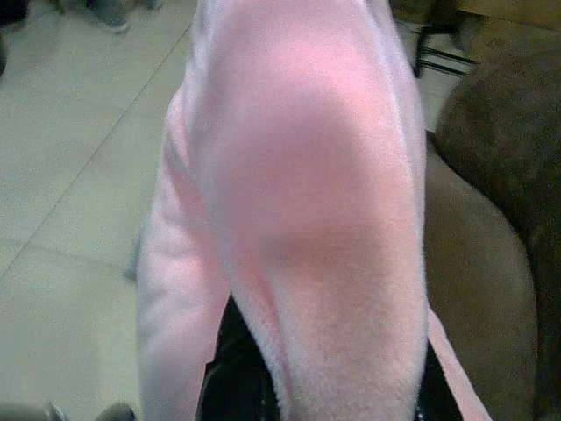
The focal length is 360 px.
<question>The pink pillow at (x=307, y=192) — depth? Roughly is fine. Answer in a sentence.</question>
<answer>From where the picture was taken, the pink pillow at (x=307, y=192) is about 61 mm away.</answer>
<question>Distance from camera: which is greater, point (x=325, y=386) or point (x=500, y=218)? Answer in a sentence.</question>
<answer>Of point (x=325, y=386) and point (x=500, y=218), the one sitting further away is point (x=500, y=218).</answer>
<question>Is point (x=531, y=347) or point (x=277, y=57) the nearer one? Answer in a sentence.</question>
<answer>The nearer to the camera, of point (x=531, y=347) and point (x=277, y=57), is point (x=277, y=57).</answer>
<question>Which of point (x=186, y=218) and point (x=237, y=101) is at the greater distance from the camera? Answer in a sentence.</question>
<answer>Measured from the camera, the farther of point (x=186, y=218) and point (x=237, y=101) is point (x=186, y=218).</answer>
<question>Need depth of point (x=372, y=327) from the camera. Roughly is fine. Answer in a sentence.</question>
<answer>The camera depth at point (x=372, y=327) is 55 mm.</answer>
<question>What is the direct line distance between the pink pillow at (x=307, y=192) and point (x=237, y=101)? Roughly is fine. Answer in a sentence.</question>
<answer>The 3D distance between the pink pillow at (x=307, y=192) and point (x=237, y=101) comes to 27 mm.</answer>
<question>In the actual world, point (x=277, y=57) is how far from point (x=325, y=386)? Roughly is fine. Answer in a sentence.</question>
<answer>distance from point (x=277, y=57) to point (x=325, y=386) is roughly 59 mm</answer>
